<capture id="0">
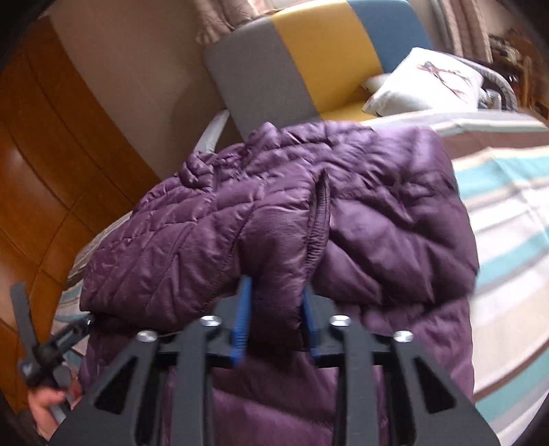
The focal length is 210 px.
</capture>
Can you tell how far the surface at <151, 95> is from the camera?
102.6cm
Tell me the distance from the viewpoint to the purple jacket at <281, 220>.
11.5cm
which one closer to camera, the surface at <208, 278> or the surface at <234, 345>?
the surface at <234, 345>
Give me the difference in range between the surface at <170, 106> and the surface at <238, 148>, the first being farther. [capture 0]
79.6cm
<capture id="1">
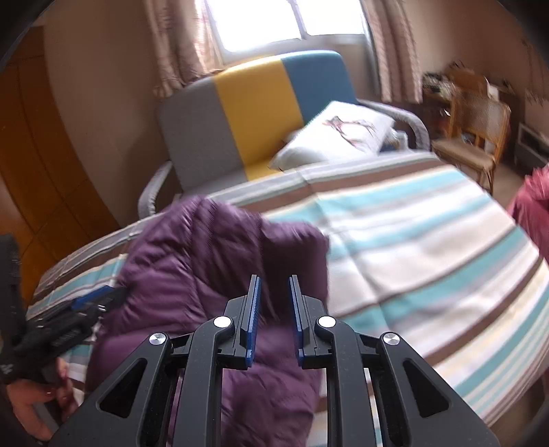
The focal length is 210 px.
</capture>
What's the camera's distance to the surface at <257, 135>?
105.5cm
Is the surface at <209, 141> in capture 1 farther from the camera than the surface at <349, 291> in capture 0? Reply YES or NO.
YES
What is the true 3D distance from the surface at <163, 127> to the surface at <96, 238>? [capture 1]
104.9cm
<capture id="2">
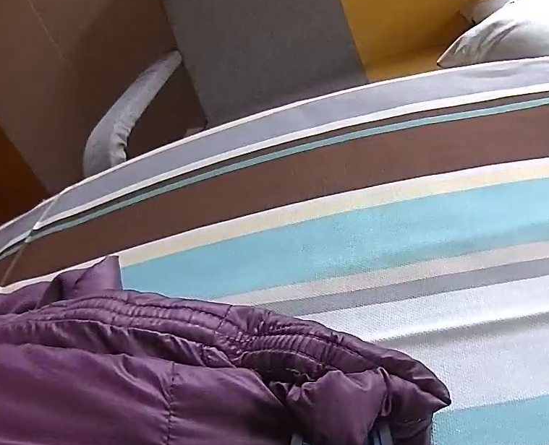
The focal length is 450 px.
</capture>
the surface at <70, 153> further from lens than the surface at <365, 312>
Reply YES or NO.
YES
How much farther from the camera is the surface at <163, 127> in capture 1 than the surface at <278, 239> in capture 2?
73.7cm
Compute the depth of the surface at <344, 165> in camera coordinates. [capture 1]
44.1cm
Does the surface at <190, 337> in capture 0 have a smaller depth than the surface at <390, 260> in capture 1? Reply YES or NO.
YES
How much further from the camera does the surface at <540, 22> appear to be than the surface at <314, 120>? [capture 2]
17.2cm
